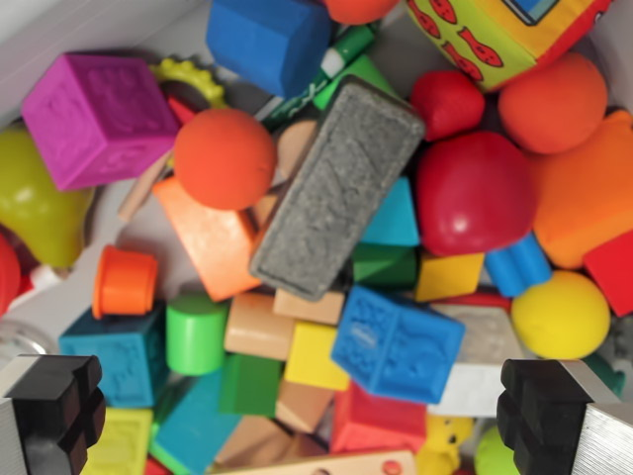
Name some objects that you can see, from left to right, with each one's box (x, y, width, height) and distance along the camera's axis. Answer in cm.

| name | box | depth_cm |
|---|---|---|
| green plastic pear | [0, 124, 94, 144] | 30.5 |
| purple cube | [22, 54, 156, 136] | 25.7 |
| blue textured cube | [59, 302, 110, 106] | 32.5 |
| blue textured cube | [155, 370, 86, 105] | 35.0 |
| green cylinder block | [166, 294, 63, 82] | 33.5 |
| orange ball | [174, 109, 103, 101] | 27.0 |
| blue textured cube | [207, 0, 124, 97] | 26.4 |
| gray rectangular block | [250, 76, 175, 225] | 26.8 |
| green marker | [255, 24, 121, 108] | 30.9 |
| green cylinder block | [314, 54, 85, 56] | 29.9 |
| blue textured cube | [331, 286, 135, 118] | 29.4 |
| blue textured cube | [361, 177, 58, 70] | 30.9 |
| colorful fabric cube | [407, 0, 205, 90] | 25.2 |
| red plastic apple | [416, 132, 120, 123] | 28.7 |
| blue textured cube | [485, 233, 68, 65] | 34.2 |
| orange ball | [498, 52, 110, 102] | 28.9 |
| yellow ball | [512, 271, 98, 88] | 33.3 |

